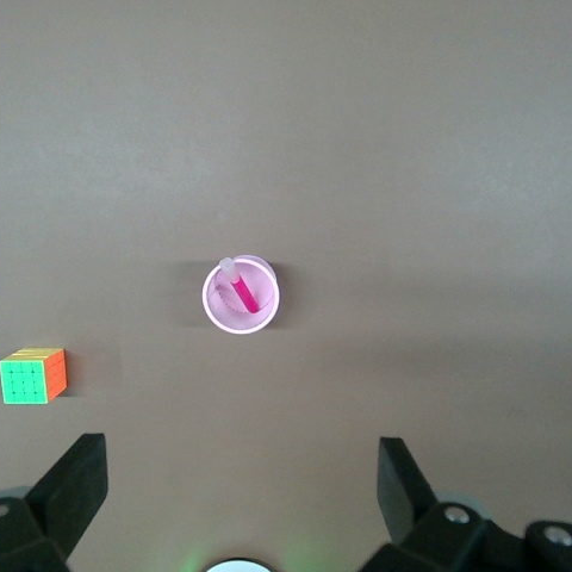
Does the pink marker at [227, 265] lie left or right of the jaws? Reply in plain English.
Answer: The pink marker at [227, 265] lies to the gripper's left.
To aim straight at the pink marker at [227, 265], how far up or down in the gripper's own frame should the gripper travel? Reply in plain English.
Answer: Relative to where the jaws point in the wrist view, the pink marker at [227, 265] is 0.059 m up.
